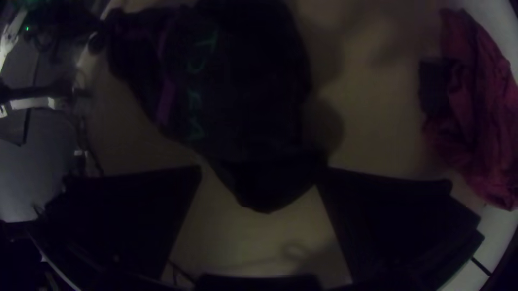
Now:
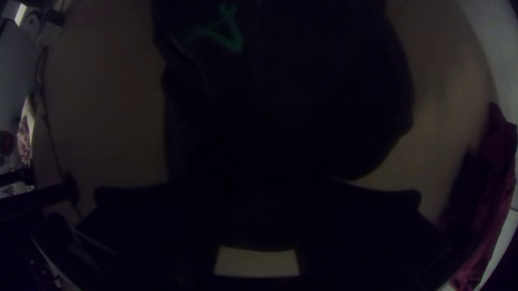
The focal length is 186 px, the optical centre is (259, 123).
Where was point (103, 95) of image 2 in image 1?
[141, 128]
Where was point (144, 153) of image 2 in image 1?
[173, 149]
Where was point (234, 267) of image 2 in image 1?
[245, 213]
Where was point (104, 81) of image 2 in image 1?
[139, 119]
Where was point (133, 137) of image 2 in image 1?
[165, 143]
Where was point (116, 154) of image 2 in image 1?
[157, 159]
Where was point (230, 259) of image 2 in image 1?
[239, 206]
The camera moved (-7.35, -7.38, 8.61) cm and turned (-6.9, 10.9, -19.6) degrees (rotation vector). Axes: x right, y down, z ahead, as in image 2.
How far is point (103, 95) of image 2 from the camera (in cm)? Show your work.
Same point in image 1: (141, 128)
Lens distortion: too large to triangulate
Depth ≈ 15.8 cm
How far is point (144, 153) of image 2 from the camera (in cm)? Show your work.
Same point in image 1: (173, 149)
Lens distortion: too large to triangulate
Depth ≈ 15.3 cm
